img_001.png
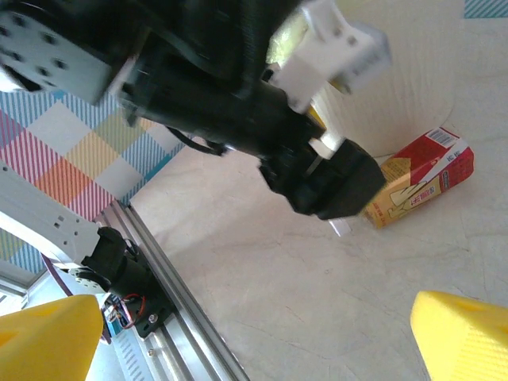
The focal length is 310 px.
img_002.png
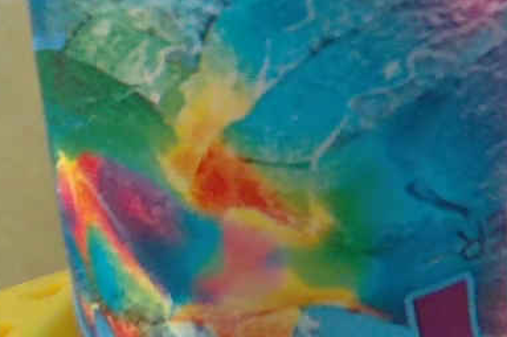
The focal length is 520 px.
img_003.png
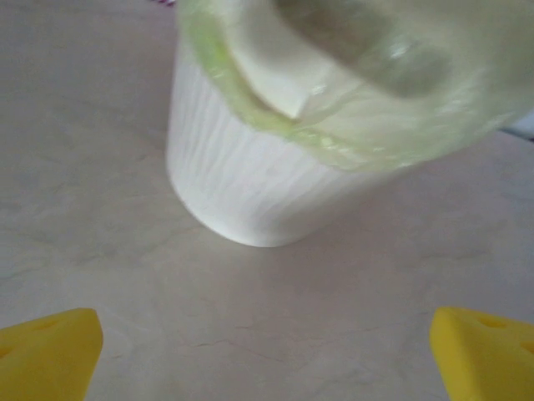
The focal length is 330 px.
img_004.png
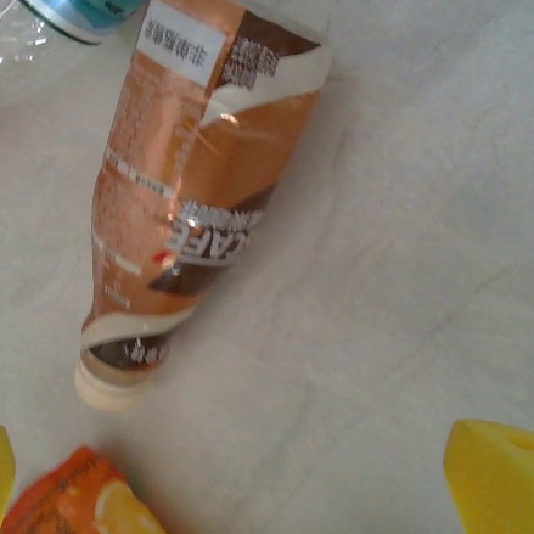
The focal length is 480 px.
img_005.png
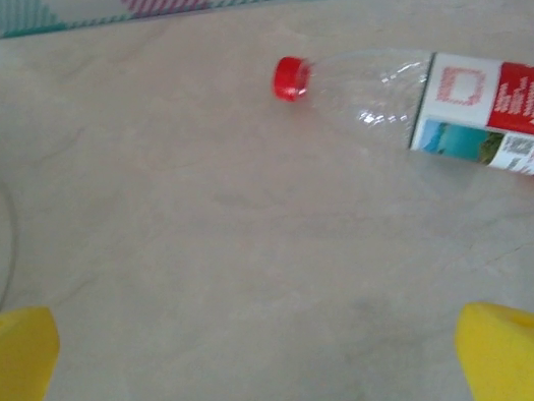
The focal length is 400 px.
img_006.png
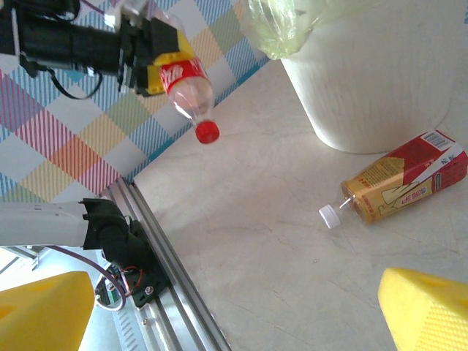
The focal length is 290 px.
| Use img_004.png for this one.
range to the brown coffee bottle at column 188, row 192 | 14.0 cm |
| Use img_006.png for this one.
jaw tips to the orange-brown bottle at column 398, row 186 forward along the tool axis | 24.0 cm |
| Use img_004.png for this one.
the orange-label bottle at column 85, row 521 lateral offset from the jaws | 5.6 cm to the left |
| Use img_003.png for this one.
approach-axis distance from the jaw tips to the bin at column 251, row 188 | 17.5 cm |
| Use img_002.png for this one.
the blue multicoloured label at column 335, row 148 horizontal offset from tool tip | 0.3 cm to the right |
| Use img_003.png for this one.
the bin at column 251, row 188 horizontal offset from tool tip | 0.9 cm to the left |
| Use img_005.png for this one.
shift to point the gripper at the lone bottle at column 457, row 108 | 11.6 cm to the right, then 0.7 cm up |
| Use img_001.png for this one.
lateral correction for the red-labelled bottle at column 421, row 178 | right |
